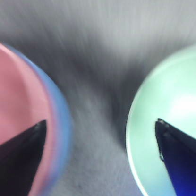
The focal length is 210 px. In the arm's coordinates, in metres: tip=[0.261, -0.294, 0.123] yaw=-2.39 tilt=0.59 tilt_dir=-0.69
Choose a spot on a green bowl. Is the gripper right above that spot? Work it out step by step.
Green bowl: pixel (192, 105)
Spot straight below the gripper: (110, 129)
Offset right in the image ≈ 0.091 m
Offset up in the image ≈ 0.024 m
Image right, in the arm's axes = (cos(yaw), sin(yaw)) = (cos(-2.39), sin(-2.39)) = (-0.731, -0.683)
Image up, in the arm's axes = (-sin(yaw), cos(yaw)) = (0.683, -0.731)
Move = offset right × image right + offset up × image up = 0.091 × (-0.731, -0.683) + 0.024 × (0.683, -0.731) = (-0.050, -0.080) m
Target = tip + move = (0.261, -0.294) + (-0.050, -0.080) = (0.211, -0.374) m
Length of the move = √((-0.050)² + (-0.080)²) = 0.094 m
Lined up (within 0.02 m)? 0.094 ≥ 0.02, so no
